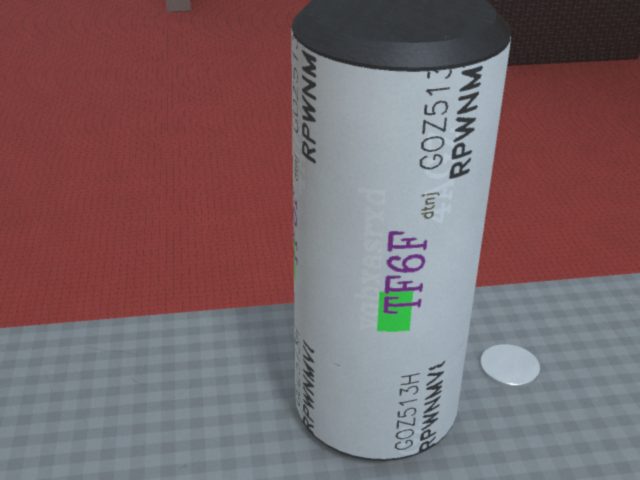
From where this photo was taken, how far away is the coin @ x=510, y=366, in millimeters? Digits only. Answer: 287
Out of the spot at pixel x=509, y=165 and the spot at pixel x=301, y=188, which one is the farther away? Answer: spot at pixel x=509, y=165
What depth would a depth sensor at the camera report for the spot at pixel x=282, y=87, in millimeters? Digits only. Answer: 2066
